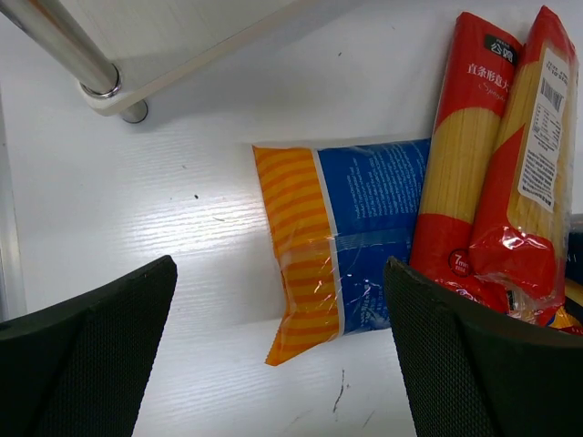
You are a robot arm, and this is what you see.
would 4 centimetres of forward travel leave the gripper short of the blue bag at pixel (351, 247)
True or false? true
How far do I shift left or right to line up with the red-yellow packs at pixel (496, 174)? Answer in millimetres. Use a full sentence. In the left-right direction, the red-yellow packs at pixel (496, 174) is displaced from the claw by 162 millimetres to the right.
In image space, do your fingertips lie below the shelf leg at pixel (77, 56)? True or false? True.
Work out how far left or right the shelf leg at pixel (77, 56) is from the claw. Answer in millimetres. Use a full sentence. The arm's lateral step to align the jaws with the shelf leg at pixel (77, 56) is 118 millimetres to the left.
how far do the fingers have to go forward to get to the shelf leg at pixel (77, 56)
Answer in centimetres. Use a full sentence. The shelf leg at pixel (77, 56) lies ahead of the gripper tips, along the gripper axis, by 12.0 centimetres.
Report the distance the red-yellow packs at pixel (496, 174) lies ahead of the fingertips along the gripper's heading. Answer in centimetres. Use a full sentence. The forward offset of the red-yellow packs at pixel (496, 174) from the gripper's fingertips along the gripper's pointing direction is 12.0 centimetres.
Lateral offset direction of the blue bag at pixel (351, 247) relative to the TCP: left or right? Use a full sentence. To center on the blue bag at pixel (351, 247), the arm must translate right.
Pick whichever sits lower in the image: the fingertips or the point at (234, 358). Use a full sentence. In the image, the point at (234, 358) appears lower than the fingertips.
